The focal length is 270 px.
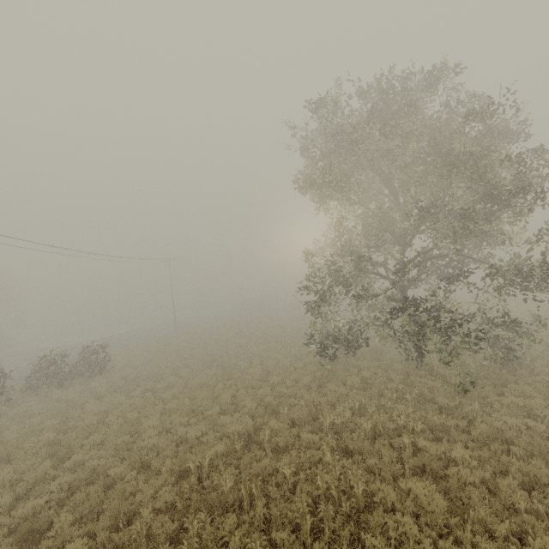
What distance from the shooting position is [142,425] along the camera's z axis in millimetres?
11742

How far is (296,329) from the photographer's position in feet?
100

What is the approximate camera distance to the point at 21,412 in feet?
47.8

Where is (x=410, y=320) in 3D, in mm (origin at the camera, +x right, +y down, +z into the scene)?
(5282, 1783, 10664)

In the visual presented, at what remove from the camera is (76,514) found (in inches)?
283

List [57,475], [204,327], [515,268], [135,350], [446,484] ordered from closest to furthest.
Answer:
[446,484]
[57,475]
[515,268]
[135,350]
[204,327]

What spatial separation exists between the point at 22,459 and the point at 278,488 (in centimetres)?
1019

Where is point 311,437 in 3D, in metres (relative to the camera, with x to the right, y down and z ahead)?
(1.20, 5.24, 8.80)

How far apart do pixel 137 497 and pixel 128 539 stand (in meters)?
1.71

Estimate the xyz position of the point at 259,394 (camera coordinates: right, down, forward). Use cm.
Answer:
(-74, 593, 1359)

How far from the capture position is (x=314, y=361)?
58.2 feet

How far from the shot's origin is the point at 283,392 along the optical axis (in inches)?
525

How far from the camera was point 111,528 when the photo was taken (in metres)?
6.77

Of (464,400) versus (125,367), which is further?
(125,367)

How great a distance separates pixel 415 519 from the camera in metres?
6.02

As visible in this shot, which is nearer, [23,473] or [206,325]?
[23,473]

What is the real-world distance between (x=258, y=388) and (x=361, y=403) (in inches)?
222

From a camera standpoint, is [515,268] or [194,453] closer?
[194,453]

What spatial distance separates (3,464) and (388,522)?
1317 cm

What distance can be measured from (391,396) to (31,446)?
14867 millimetres

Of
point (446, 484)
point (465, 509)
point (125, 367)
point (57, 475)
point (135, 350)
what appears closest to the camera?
point (465, 509)

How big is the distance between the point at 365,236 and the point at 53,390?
74.7ft
